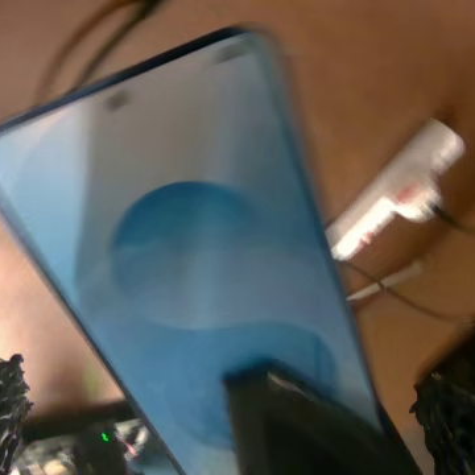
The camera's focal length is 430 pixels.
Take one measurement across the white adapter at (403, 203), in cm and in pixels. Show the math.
True span ≈ 7.8 cm
Endpoints: (377, 178), (422, 221)
Span in pixels = √((422 - 377)² + (221 - 178)²) = 62 px
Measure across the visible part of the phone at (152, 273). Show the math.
True span ≈ 7.2 cm
Endpoints: (62, 300), (320, 224)
Span in pixels = √((320 - 62)² + (300 - 224)²) = 269 px
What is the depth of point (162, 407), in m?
0.135
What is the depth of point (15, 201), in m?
0.103
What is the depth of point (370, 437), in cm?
14.4
